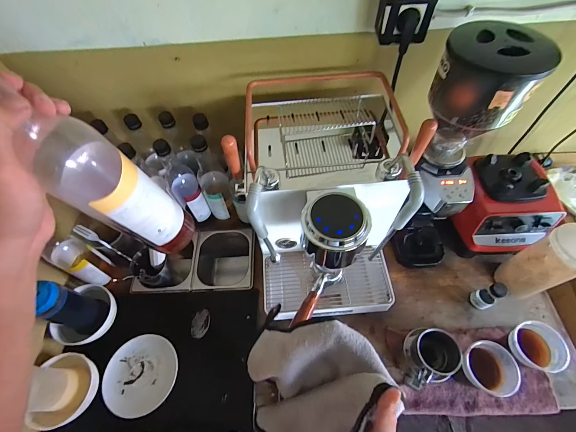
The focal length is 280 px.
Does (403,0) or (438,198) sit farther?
(438,198)

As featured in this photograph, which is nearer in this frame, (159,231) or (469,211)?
(159,231)

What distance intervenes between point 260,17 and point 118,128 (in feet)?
1.373

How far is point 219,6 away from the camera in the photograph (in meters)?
0.497

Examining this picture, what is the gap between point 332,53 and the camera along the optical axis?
57.7 centimetres

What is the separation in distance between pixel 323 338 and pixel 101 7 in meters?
0.619

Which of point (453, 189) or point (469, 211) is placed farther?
point (469, 211)

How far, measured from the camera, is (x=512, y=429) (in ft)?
3.639

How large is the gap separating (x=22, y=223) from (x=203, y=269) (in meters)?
0.573

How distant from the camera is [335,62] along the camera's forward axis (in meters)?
0.587

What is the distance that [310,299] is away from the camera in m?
0.581

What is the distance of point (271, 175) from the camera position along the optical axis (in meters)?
0.474

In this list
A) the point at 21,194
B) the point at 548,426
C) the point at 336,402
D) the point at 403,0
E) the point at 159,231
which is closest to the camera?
the point at 21,194

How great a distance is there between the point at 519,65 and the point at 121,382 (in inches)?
35.29

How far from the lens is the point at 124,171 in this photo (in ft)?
0.906

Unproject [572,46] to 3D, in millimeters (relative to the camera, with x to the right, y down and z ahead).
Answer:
(537, -320, 536)

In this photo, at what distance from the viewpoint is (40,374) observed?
0.479 m

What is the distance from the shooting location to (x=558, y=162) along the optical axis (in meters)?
0.828

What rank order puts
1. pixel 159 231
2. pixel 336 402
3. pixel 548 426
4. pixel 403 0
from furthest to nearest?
pixel 548 426, pixel 403 0, pixel 159 231, pixel 336 402

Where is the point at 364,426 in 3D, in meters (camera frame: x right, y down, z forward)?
(0.071, 0.197, 0.266)

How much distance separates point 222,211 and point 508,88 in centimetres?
62.0

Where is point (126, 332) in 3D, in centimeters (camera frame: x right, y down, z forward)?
(-36.6, 26.3, 64.4)

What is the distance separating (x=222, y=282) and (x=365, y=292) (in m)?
0.408
